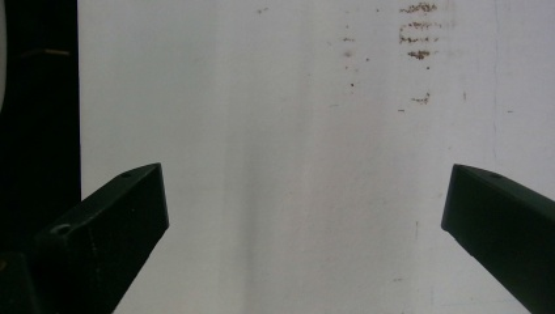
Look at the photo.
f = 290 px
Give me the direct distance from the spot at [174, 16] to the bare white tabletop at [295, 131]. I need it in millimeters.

Approx. 114mm

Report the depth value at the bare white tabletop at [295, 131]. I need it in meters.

Approx. 0.202m

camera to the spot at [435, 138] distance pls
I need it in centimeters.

Approx. 21.1cm

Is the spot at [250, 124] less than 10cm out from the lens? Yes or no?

No

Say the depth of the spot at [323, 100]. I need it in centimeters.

Approx. 20.3cm

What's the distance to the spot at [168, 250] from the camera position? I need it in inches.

Approx. 7.7in

